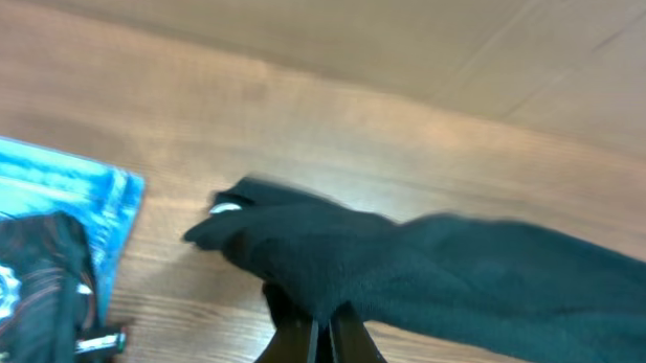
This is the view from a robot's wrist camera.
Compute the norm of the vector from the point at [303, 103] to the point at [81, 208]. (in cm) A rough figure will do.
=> 33 centimetres.
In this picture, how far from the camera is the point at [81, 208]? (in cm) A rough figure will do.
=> 34 centimetres.
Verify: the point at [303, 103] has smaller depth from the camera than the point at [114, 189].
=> No.
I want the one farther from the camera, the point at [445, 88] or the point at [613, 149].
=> The point at [613, 149].
